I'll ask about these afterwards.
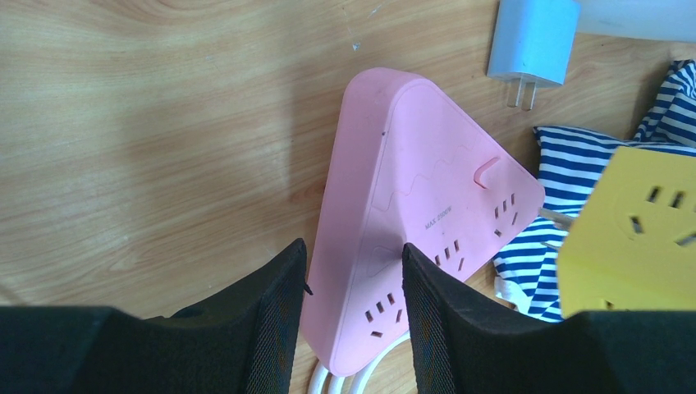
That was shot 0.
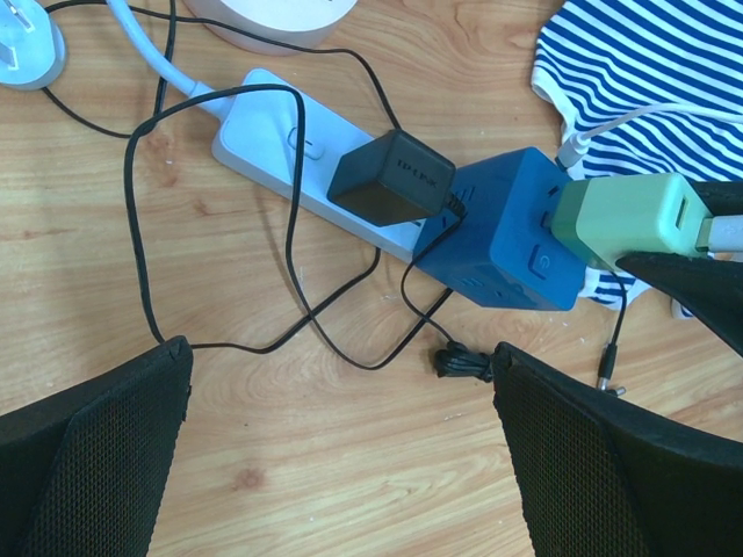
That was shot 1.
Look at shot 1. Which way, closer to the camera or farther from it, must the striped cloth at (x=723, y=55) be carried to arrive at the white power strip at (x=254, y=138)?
closer

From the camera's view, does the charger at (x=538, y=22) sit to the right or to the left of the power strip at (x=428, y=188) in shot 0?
right

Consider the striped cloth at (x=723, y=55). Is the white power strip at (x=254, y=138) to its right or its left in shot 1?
left

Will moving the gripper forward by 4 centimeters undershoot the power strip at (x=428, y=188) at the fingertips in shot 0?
no

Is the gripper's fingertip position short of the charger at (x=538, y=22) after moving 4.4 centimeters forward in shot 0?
yes

